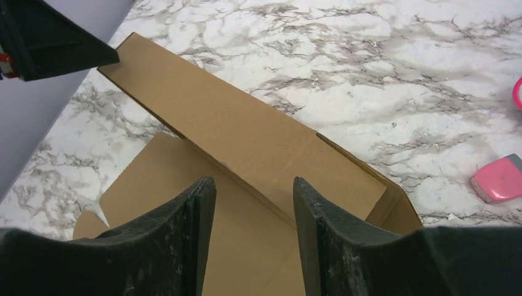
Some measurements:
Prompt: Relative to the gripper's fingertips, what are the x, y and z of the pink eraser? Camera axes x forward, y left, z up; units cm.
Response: (14.3, -26.4, -1.7)

